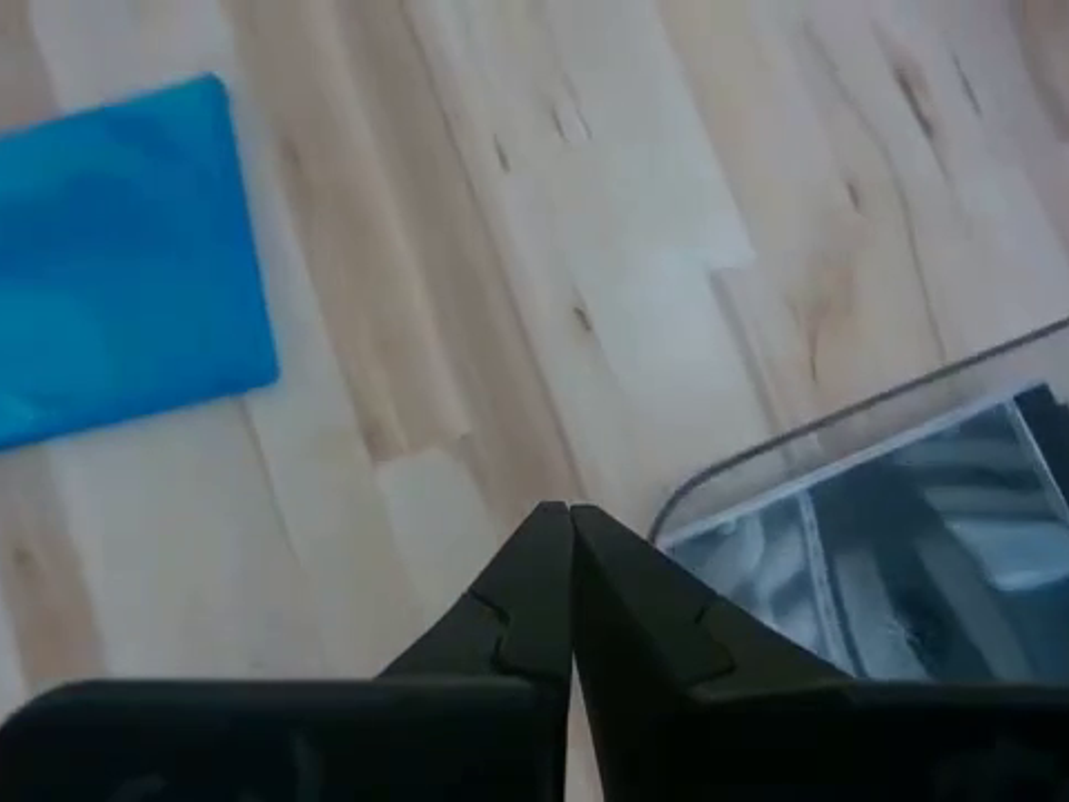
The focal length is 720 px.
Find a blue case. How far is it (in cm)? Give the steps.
Position in the image: (67, 281)
Edges: (30, 129), (99, 424)
Size in the image = √((99 − 30)² + (424 − 129)²) = 303 px
True size ≈ 13.9 cm
Depth = focal length × true size ÷ size in the image = 720 × 13.9 ÷ 303 = 33.0 cm
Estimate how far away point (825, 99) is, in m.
0.291
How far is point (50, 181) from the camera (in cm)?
32.0
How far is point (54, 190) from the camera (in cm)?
32.0
